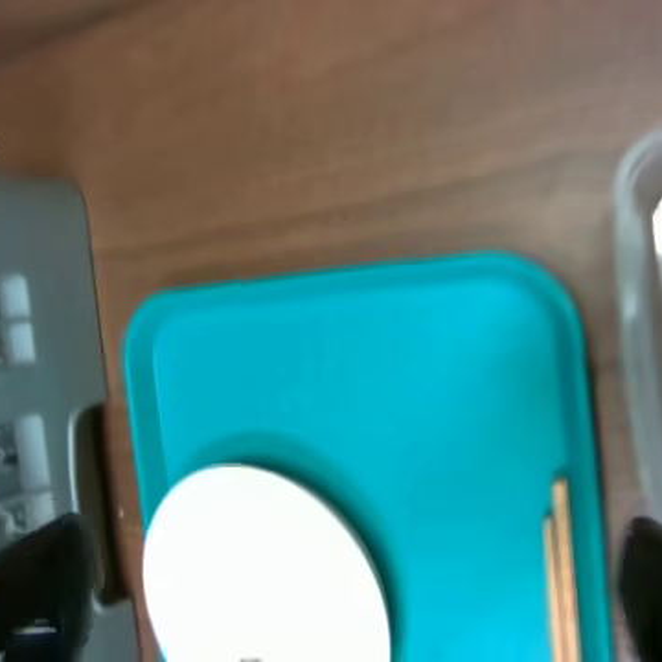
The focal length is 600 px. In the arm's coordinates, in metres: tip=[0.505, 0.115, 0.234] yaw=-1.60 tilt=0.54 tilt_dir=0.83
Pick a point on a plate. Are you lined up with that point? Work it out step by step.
Plate: at (269, 570)
Where the gripper would land: (543, 361)
Offset right in the image ~ -0.168 m
Offset up in the image ~ -0.149 m
Image right, in the arm's axes = (cos(yaw), sin(yaw)) = (cos(-1.60), sin(-1.60)) = (-0.029, -1.000)
Image up, in the arm's axes = (-sin(yaw), cos(yaw)) = (1.000, -0.029)
Move = offset right * image right + offset up * image up = -0.168 * (-0.029, -1.000) + (-0.149) * (1.000, -0.029) = (-0.144, 0.172) m
Target = tip + move = (0.505, 0.115) + (-0.144, 0.172) = (0.361, 0.287) m
Length of the move = sqrt((-0.144)**2 + 0.172**2) = 0.224 m
Lined up (within 0.02 m)? 0.224 >= 0.02, so no
